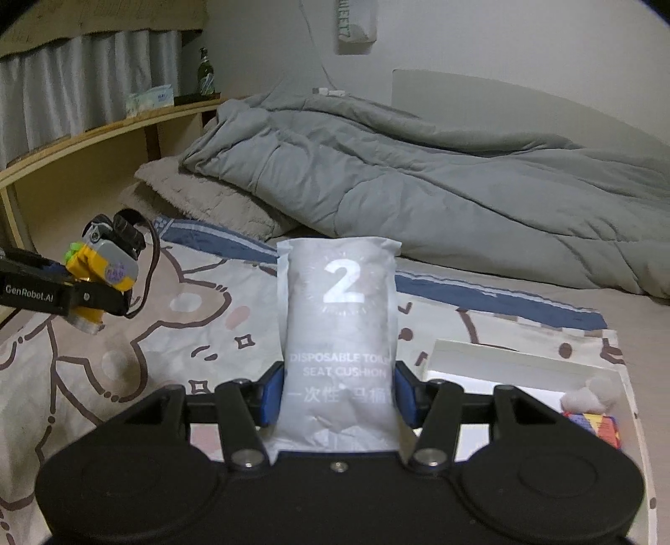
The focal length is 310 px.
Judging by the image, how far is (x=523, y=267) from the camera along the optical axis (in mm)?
530

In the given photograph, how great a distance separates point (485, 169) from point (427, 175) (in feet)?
0.459

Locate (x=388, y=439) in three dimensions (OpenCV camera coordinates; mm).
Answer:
(18, 58, 110)

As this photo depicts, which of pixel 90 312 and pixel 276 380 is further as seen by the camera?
pixel 90 312

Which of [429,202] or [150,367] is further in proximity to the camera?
[429,202]

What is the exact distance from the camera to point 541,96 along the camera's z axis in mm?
728

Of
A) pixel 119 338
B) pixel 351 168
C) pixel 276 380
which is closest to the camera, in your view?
pixel 276 380

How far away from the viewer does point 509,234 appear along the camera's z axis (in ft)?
1.769

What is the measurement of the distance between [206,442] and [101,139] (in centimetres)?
78.6

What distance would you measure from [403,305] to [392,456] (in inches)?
15.35

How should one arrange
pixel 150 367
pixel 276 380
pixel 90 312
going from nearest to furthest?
pixel 276 380 → pixel 90 312 → pixel 150 367

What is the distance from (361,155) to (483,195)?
30.4 cm

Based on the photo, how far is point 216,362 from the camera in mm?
391

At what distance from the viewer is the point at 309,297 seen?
0.139 meters

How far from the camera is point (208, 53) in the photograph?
3.356ft

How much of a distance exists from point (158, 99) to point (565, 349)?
4.119ft

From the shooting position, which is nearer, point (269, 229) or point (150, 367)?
point (150, 367)

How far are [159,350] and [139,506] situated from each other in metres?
0.439

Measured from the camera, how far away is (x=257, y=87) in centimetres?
108.3

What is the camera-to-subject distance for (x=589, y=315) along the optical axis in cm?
42.3

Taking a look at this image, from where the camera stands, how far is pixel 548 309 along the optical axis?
1.451ft

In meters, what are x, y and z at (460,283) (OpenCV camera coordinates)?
(0.206, -0.011, 0.513)

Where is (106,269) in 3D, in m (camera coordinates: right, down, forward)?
(-0.165, -0.014, 0.173)
